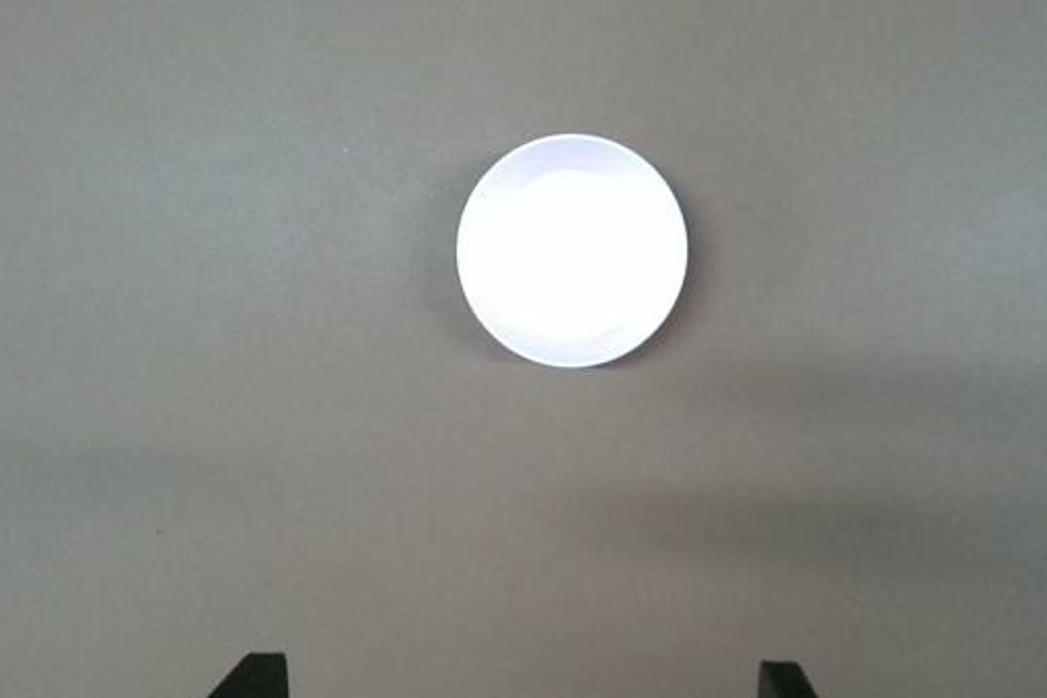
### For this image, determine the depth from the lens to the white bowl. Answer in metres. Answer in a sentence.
That's 0.454 meters.

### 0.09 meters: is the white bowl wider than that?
Yes.

